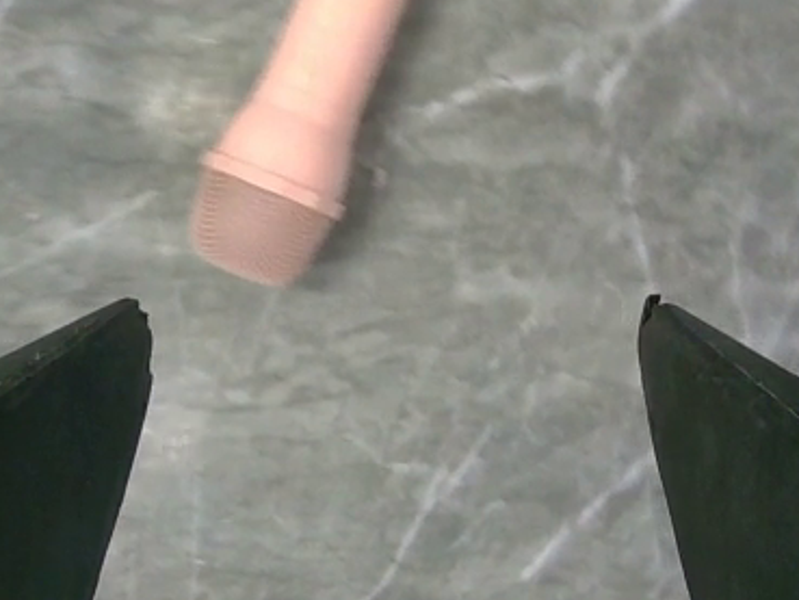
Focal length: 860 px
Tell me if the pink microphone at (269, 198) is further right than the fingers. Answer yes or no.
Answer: no
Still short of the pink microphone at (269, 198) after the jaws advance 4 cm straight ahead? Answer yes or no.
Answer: yes
